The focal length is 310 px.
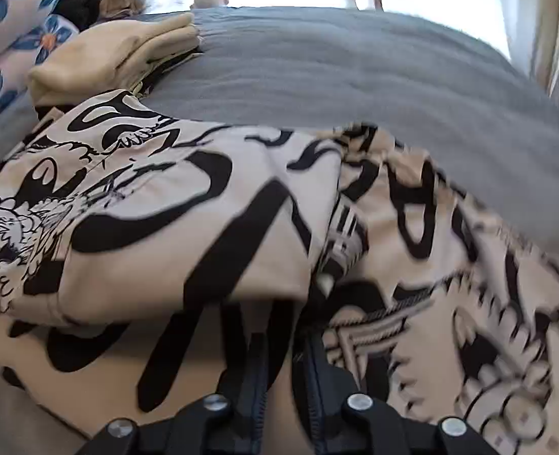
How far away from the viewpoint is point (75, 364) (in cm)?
11.4

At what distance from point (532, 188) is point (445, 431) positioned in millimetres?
283

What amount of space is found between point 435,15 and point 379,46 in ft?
2.046

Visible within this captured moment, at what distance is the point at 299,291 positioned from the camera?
0.099 metres

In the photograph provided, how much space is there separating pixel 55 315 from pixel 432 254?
19.7 cm

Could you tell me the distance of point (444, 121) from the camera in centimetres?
31.1

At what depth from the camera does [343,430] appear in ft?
0.206

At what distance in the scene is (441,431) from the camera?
0.181ft

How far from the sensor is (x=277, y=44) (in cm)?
51.2

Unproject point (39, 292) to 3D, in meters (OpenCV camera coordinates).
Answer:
(-0.110, 0.026, 0.109)

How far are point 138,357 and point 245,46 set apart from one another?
0.563m

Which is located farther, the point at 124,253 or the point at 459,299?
the point at 459,299

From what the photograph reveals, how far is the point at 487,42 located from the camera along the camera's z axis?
71.8 cm

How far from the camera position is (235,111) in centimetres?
31.6

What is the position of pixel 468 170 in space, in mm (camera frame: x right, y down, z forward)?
(166, -55, 237)

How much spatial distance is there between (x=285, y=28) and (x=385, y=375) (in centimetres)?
71.6

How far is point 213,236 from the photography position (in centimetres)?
10.4

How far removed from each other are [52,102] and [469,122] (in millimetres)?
609

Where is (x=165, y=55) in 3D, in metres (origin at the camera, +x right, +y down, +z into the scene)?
(-0.180, -0.279, 0.421)

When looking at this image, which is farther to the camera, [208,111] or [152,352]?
[208,111]

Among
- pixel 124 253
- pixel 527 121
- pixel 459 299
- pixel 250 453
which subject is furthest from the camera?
pixel 527 121

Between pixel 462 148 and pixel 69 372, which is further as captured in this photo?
pixel 462 148

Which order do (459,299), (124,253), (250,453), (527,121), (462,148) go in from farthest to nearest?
(527,121) → (462,148) → (459,299) → (124,253) → (250,453)
